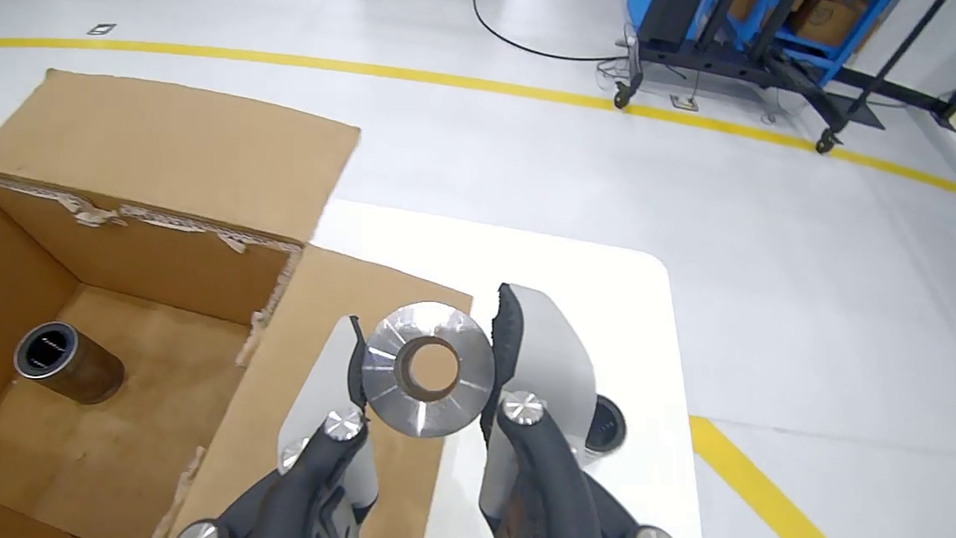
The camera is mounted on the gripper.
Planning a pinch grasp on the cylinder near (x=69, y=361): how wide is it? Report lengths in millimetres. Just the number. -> 52
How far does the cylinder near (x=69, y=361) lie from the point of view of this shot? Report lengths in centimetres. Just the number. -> 30.9
